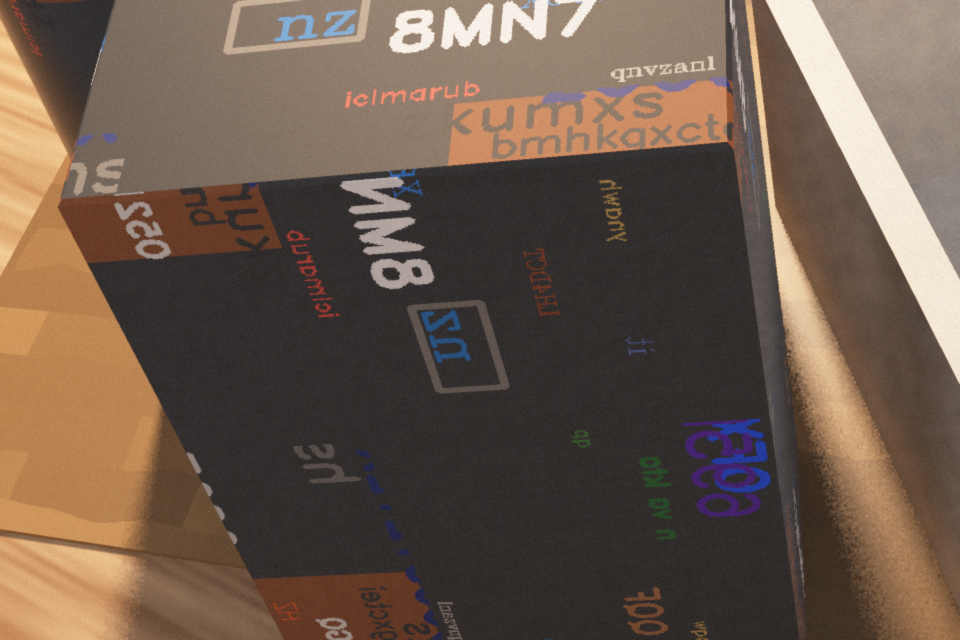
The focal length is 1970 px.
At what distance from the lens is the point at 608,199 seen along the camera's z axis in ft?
0.89

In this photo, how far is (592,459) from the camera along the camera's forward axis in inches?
12.57

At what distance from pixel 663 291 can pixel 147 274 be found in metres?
0.08

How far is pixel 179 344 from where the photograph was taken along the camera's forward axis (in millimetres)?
303

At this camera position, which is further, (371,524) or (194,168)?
(371,524)

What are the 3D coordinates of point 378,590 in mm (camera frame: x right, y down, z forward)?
(-18, 49, 356)

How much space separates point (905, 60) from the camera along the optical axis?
0.43 meters

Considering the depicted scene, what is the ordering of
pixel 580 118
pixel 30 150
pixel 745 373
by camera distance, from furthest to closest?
pixel 30 150 → pixel 745 373 → pixel 580 118

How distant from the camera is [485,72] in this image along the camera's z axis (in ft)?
0.92

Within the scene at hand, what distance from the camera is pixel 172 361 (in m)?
0.31

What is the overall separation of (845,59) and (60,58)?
16.6 cm

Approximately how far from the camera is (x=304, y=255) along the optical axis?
0.934 feet

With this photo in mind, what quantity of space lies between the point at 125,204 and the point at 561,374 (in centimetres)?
7.2

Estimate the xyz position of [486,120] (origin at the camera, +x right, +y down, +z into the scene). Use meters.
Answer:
(0.001, -0.028, 0.273)

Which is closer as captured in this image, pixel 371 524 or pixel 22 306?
pixel 371 524

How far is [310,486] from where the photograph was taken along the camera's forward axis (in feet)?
1.09

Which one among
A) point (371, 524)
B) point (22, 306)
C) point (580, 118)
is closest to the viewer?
point (580, 118)

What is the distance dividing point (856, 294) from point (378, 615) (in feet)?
0.38

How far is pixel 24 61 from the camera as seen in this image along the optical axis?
0.38 meters

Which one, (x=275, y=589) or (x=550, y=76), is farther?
(x=275, y=589)

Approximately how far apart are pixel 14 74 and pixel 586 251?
12.35 inches

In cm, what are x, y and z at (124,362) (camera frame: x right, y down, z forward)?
(-8.5, 1.0, 47.2)

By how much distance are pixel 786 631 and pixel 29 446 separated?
0.19 m
